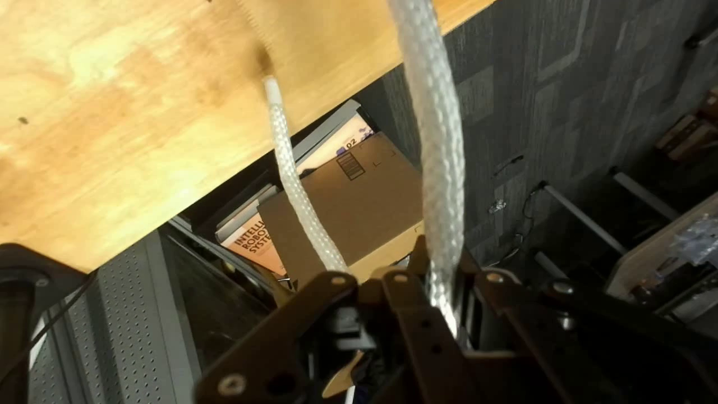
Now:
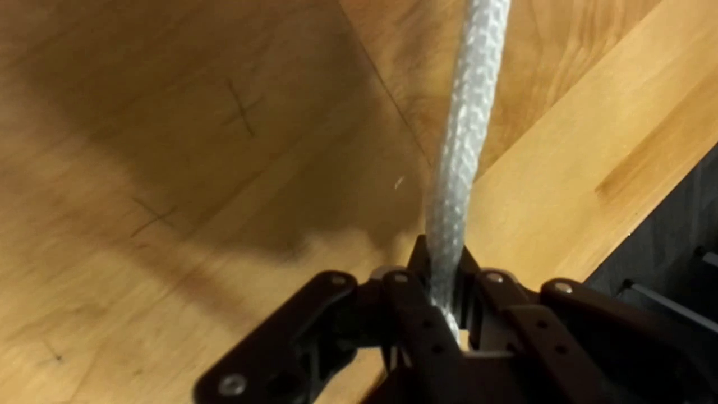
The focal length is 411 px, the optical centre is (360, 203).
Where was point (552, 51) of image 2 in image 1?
out of view
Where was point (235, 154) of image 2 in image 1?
out of view
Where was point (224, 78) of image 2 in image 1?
out of view
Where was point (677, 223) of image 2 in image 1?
[602, 140]
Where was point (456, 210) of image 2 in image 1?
moved
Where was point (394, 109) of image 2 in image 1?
out of view
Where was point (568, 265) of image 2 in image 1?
[384, 46]
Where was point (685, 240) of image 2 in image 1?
[605, 157]
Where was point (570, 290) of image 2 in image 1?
on the gripper
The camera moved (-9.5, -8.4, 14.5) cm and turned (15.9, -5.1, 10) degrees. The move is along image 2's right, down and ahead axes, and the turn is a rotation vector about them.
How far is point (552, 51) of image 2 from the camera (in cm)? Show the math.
In image 1: out of view, so can't triangulate
Depth ≈ 19.2 cm
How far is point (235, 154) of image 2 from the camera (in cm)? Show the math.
In image 1: out of view, so can't triangulate
Depth ≈ 14.1 cm
